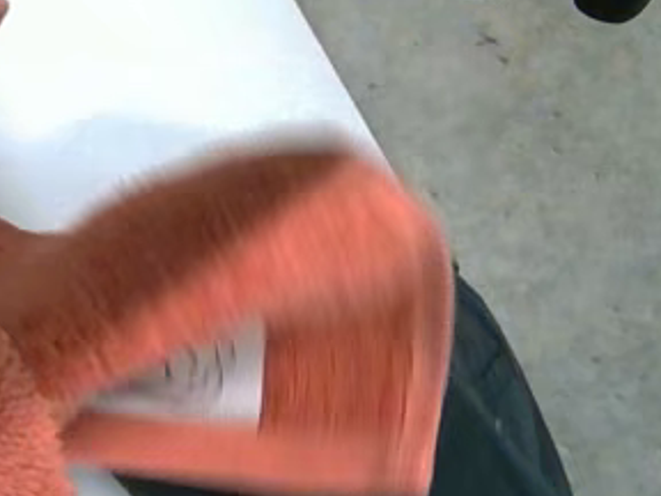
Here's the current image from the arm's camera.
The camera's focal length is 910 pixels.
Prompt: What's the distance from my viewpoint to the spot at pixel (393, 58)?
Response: Estimated at 70.2 cm.

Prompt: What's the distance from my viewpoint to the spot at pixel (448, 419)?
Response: Estimated at 30.4 cm.

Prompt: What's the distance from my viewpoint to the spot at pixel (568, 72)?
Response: Estimated at 67.5 cm.

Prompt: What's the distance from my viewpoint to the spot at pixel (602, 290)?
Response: Estimated at 71.6 cm.

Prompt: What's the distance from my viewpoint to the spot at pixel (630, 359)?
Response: Estimated at 72.8 cm.

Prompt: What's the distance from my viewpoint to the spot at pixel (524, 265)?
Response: Estimated at 72.6 cm.

